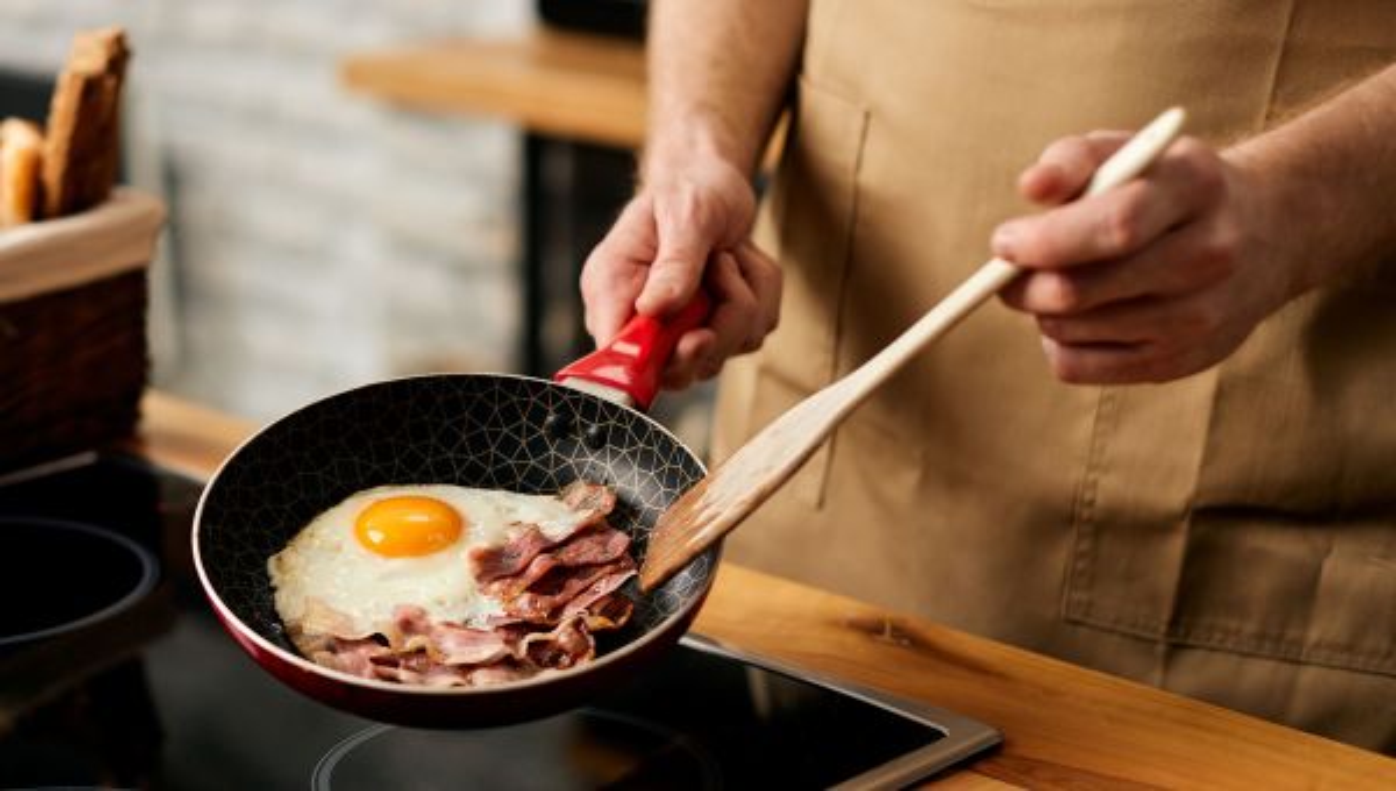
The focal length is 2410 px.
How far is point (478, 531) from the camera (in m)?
0.988
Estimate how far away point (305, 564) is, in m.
0.965
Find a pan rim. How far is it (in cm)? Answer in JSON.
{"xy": [433, 689], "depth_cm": 83.1}
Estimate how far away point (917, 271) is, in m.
1.135
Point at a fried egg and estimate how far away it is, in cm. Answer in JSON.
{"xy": [401, 557], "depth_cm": 96.0}
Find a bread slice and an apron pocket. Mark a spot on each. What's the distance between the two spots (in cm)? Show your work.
Bread slice: pixel (84, 124), depth ≈ 111.4 cm
Apron pocket: pixel (810, 259), depth ≈ 118.5 cm
Gap across the image ≈ 34.4 cm
Depth gap = 118.5 − 111.4 = 7.1 cm
Straight-line distance = √(gap across the image² + depth gap²) = √(34.4² + 7.1²) = 35.1 cm
